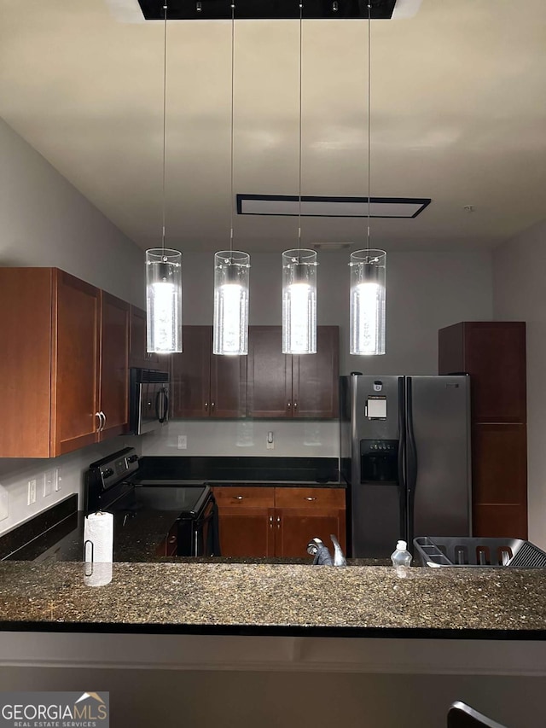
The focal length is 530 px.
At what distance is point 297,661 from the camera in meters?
1.23

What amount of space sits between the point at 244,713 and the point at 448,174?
2.65 m

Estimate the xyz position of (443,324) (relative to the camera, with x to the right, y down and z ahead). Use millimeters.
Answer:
(1524, -351, 4727)

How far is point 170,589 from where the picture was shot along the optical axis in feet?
4.21

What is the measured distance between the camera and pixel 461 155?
8.55 feet

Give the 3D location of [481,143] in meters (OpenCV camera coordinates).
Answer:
(0.98, -1.03, 2.47)

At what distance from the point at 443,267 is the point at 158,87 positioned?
3.36 m

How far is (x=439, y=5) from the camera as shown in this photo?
1540 mm

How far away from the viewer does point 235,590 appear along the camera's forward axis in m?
1.27

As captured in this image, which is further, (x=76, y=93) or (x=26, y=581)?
(x=76, y=93)

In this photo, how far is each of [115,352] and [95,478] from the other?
0.84m

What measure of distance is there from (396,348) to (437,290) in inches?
25.2

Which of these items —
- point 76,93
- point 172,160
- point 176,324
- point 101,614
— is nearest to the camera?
point 101,614

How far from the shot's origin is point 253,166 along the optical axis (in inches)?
109

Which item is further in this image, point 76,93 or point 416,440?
point 416,440

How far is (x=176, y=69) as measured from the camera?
190cm

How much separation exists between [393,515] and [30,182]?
3170 millimetres

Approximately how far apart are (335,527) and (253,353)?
5.06 ft

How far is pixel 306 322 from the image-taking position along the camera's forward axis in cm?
148

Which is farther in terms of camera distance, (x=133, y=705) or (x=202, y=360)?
(x=202, y=360)

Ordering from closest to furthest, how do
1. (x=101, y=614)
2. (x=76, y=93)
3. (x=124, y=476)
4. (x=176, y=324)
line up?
1. (x=101, y=614)
2. (x=176, y=324)
3. (x=76, y=93)
4. (x=124, y=476)

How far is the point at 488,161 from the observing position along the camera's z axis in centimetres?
268

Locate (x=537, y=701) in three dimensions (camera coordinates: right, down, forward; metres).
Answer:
(0.60, 0.77, 1.21)
